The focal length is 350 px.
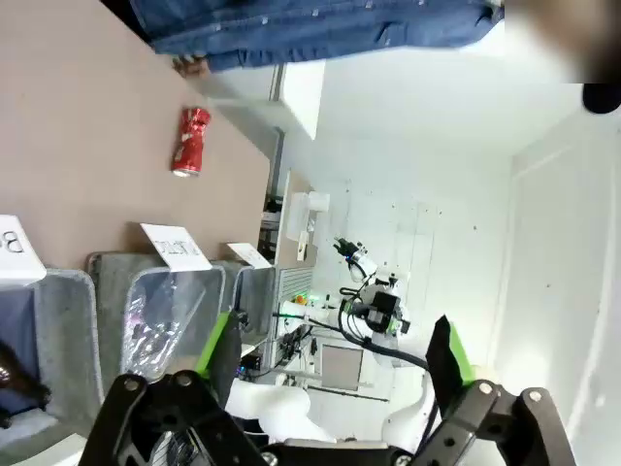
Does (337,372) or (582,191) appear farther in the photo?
(337,372)

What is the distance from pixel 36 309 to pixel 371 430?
11.888 feet

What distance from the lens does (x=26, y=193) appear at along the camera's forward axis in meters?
0.322

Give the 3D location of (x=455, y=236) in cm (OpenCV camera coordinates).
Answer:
(151.5, -1.7, 347.6)

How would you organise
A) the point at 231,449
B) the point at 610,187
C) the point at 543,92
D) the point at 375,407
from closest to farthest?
1. the point at 231,449
2. the point at 610,187
3. the point at 543,92
4. the point at 375,407

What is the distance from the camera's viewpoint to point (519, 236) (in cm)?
306.9

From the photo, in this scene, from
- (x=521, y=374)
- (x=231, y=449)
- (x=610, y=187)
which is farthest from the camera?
(x=521, y=374)

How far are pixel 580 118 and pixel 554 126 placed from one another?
39.4cm

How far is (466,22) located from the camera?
0.446 meters

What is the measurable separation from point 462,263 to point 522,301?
31.14 inches

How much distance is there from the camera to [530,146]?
2.923 m

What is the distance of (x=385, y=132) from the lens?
352.0cm

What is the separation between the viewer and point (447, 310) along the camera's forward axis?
344.3 cm

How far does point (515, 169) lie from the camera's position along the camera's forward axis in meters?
3.276

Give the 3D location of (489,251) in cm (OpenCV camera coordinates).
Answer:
(187.8, 14.6, 337.6)

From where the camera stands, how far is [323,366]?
2771 millimetres

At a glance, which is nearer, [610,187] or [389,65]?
[610,187]

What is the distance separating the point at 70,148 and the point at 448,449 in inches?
19.63

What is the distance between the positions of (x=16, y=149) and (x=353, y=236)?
138.66 inches

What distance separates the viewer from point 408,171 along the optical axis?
143.01 inches

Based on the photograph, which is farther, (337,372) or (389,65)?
(337,372)

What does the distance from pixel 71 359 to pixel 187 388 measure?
392 mm

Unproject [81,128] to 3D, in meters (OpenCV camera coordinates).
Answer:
(-0.312, -0.149, 0.394)
